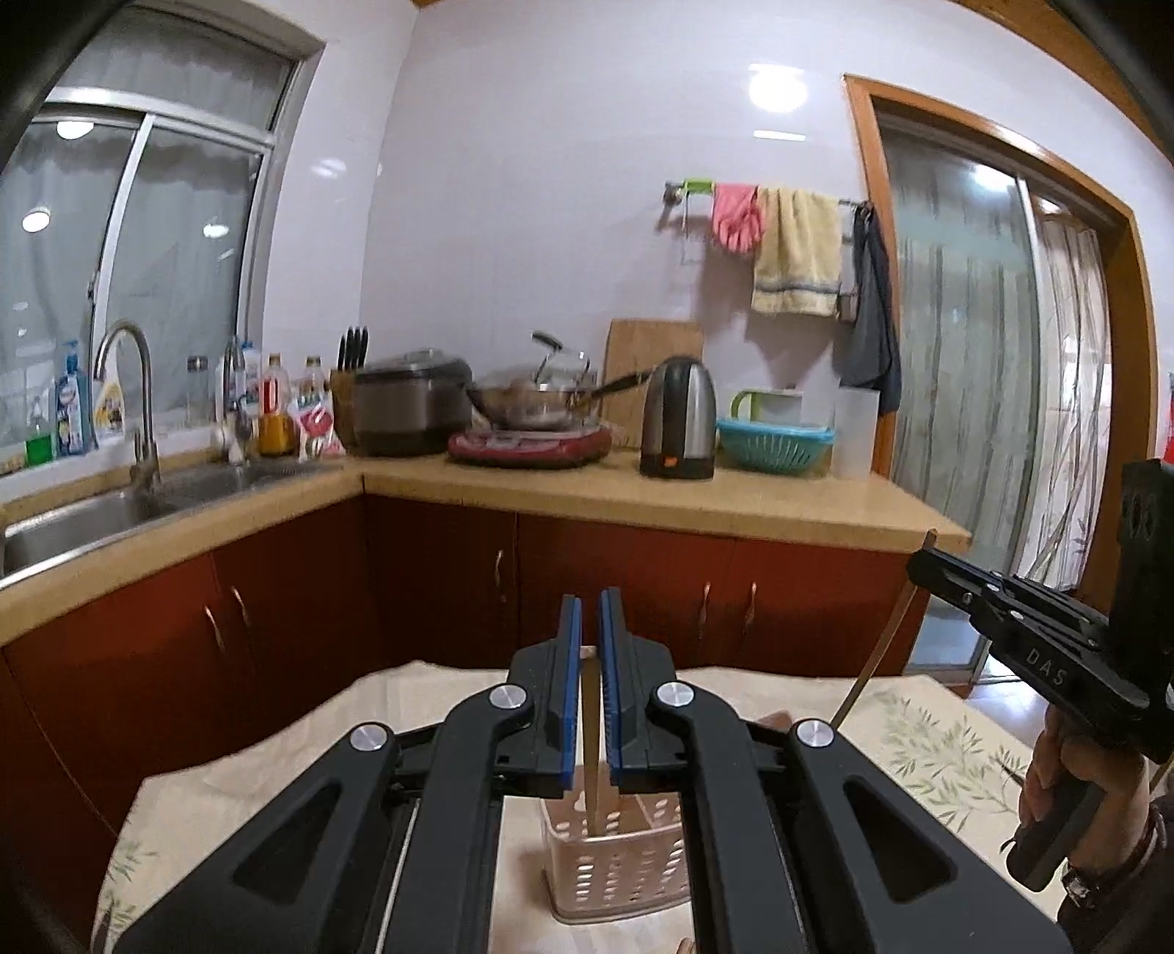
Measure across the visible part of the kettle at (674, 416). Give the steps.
Actual size ≈ 13.8 cm
Edge pixels: (643, 416), (715, 418)
Size in pixels = √((715 - 643)² + (418 - 416)²) = 72 px
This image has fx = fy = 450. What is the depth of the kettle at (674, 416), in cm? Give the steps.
Depth = focal length × actual size / size in pixels = 450 × 13.8 / 72 = 86.2 cm
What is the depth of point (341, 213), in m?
1.186
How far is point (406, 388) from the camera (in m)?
0.924
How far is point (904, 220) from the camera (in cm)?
105.2
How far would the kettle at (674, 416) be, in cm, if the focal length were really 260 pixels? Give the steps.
Depth = focal length × actual size / size in pixels = 260 × 13.8 / 72 = 49.8 cm
